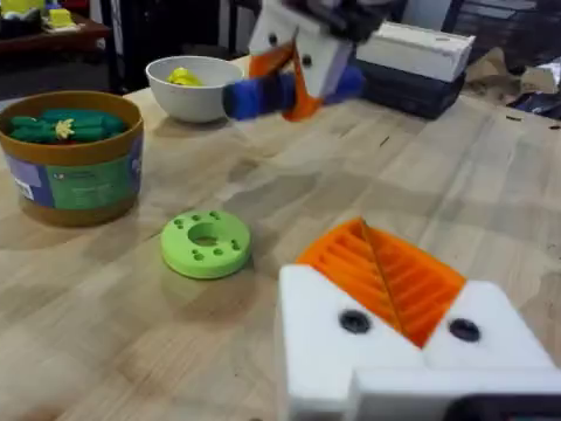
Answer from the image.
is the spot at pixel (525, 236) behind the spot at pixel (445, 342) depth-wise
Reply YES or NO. YES
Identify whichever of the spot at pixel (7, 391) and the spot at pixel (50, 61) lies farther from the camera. the spot at pixel (50, 61)
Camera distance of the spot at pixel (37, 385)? ~291 millimeters
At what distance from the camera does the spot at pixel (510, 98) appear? ~1124 millimeters
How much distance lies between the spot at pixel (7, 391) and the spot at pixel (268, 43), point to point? ~352 millimeters
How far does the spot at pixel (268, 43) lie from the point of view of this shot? ~400 millimeters
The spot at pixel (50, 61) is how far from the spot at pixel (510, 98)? ~3466 millimeters
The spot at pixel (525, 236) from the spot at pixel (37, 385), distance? ~516 millimeters
